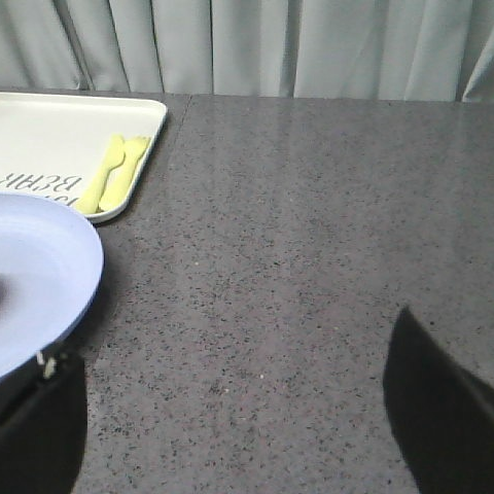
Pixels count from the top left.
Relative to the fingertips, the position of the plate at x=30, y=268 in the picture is higher.
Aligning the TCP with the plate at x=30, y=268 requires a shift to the left.
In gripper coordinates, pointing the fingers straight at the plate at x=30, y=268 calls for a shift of 6.4 inches to the left and 4.0 inches down.
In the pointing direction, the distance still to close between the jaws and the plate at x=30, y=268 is 11.2 inches.
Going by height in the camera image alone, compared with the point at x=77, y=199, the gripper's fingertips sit lower.
